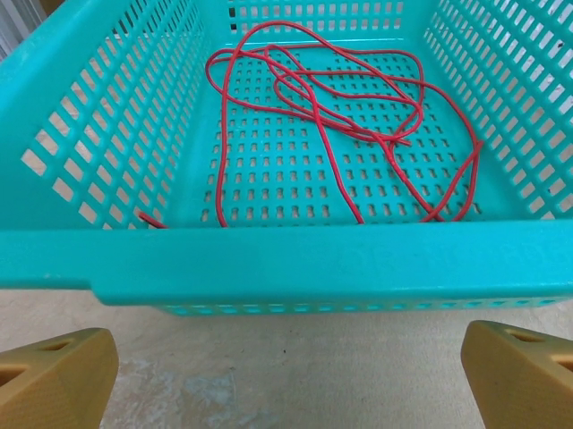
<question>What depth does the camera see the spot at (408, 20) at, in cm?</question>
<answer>32.7</answer>
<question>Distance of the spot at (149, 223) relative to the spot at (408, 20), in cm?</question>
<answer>30.4</answer>
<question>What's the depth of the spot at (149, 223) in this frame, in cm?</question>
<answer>17.8</answer>
